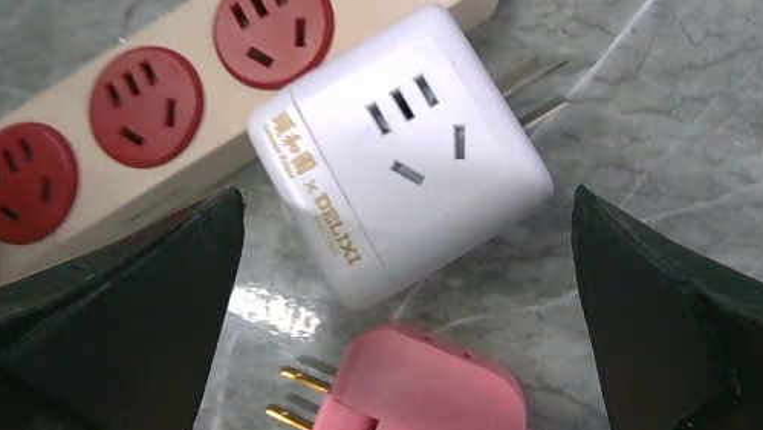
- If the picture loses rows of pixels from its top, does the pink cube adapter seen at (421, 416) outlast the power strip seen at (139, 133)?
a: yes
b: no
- a
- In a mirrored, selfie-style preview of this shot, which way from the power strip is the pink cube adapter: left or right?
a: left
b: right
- a
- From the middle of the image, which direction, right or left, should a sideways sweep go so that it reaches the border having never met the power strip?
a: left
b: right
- b
